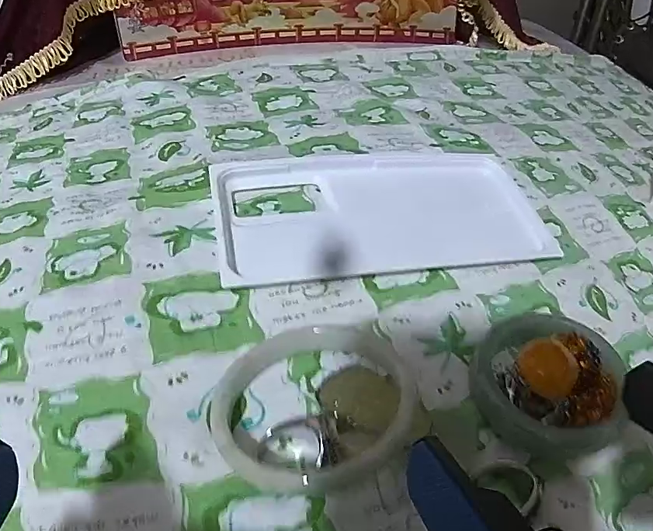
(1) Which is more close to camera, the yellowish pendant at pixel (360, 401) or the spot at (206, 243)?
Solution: the yellowish pendant at pixel (360, 401)
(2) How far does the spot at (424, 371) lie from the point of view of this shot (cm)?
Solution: 17.9 centimeters
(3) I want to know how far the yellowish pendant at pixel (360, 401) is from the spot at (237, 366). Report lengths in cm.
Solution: 4.7 centimeters
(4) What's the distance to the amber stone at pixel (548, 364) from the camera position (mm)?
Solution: 156 millimeters
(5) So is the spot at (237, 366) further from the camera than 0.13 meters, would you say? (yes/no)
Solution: yes
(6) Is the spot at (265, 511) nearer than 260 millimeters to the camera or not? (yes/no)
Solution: yes
